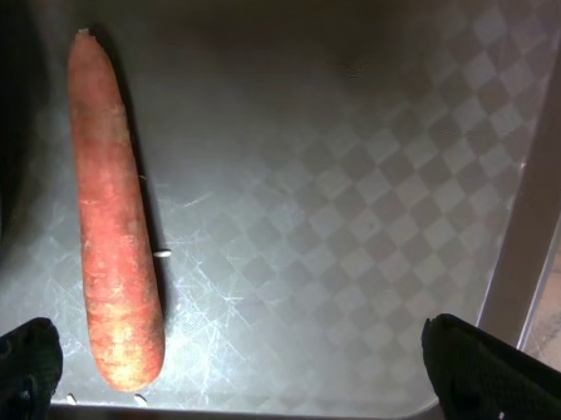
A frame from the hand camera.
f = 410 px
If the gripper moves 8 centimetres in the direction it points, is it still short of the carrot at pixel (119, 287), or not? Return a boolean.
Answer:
False
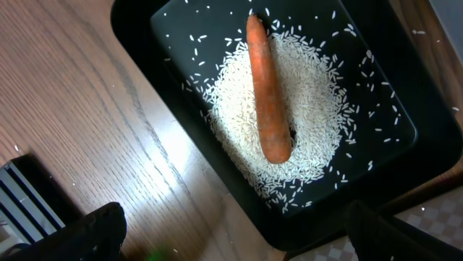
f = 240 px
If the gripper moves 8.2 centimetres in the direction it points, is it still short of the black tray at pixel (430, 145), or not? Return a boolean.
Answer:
True
